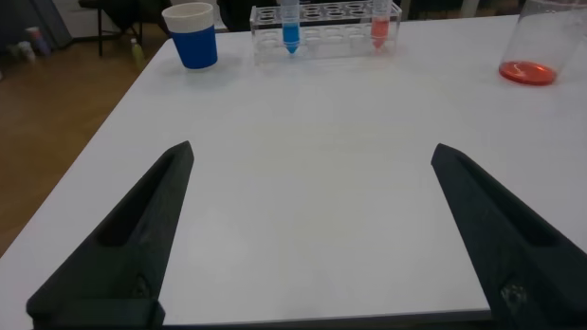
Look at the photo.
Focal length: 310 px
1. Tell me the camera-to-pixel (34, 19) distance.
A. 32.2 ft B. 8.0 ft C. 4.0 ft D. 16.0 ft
B
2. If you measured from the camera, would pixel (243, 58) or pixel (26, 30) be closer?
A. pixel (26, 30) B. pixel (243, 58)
B
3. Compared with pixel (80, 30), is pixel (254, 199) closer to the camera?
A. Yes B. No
A
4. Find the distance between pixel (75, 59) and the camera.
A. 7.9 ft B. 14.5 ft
A
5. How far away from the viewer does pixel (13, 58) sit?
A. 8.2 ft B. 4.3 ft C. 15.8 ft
A
